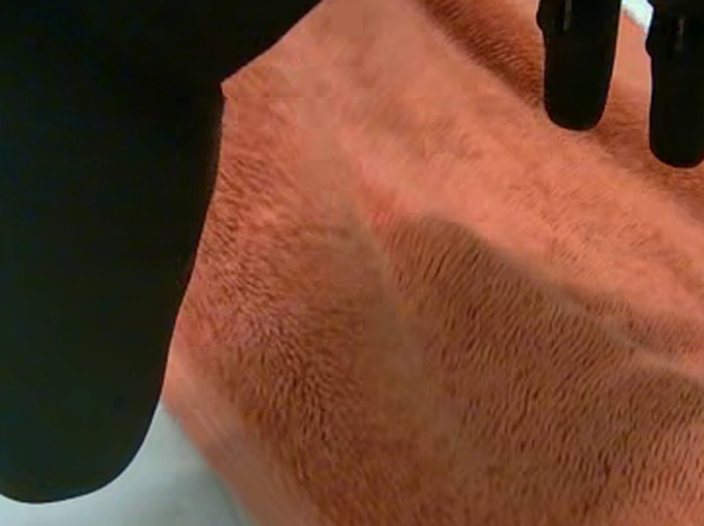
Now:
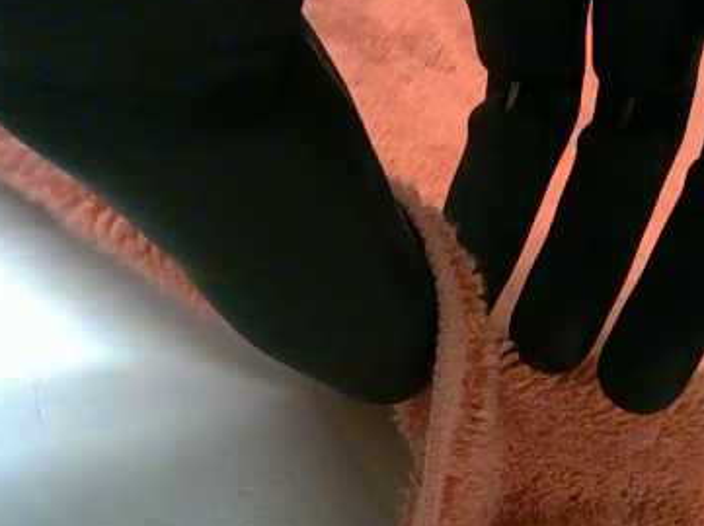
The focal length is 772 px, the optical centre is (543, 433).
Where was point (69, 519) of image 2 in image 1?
out of view
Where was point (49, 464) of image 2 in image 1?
out of view
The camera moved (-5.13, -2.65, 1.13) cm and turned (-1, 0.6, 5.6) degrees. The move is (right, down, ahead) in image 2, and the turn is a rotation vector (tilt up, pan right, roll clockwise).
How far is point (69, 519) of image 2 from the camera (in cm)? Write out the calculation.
Same point in image 1: out of view, so can't triangulate
Depth by eye: about 11.6 cm
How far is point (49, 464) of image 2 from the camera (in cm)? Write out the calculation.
Same point in image 1: out of view, so can't triangulate
Depth by eye: about 11.8 cm
